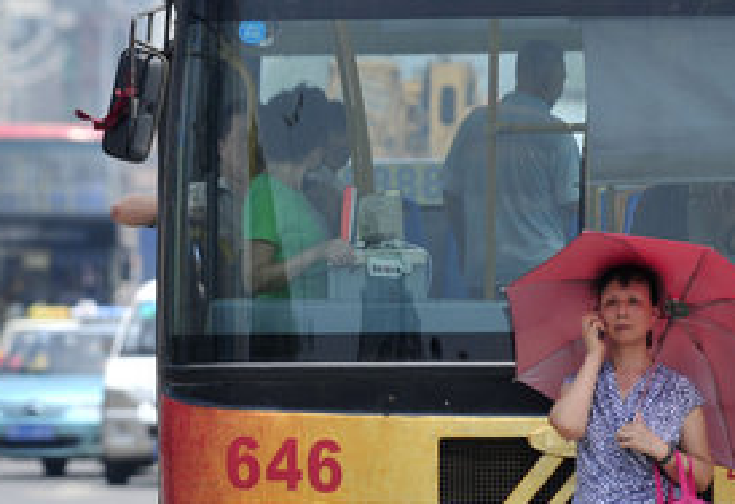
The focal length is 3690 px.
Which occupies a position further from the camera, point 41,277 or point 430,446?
point 41,277

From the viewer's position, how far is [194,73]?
34.5 ft

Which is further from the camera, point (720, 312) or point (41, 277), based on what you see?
point (41, 277)

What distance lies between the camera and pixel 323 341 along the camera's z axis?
1033cm

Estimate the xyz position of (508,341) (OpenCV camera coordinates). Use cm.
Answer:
(39, 25, 1025)

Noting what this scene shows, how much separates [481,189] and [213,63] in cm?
86

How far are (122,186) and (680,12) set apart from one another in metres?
51.8

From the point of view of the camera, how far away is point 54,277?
61.3 meters

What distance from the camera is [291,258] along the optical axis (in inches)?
410

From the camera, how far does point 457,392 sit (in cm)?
1025

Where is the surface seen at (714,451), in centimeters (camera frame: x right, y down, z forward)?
(93, 54, 993)

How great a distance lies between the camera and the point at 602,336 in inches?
386

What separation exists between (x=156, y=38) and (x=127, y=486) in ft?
84.4

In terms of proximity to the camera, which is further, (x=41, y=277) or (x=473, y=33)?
(x=41, y=277)

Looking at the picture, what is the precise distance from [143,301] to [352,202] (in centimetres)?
2502

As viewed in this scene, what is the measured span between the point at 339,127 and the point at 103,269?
168 ft

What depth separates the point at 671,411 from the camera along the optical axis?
9.76 m

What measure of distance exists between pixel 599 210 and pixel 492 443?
2.36 ft

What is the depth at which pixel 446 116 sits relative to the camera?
1046 centimetres

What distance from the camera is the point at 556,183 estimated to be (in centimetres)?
1039

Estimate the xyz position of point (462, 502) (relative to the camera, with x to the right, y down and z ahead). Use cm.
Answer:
(26, 70, 1026)
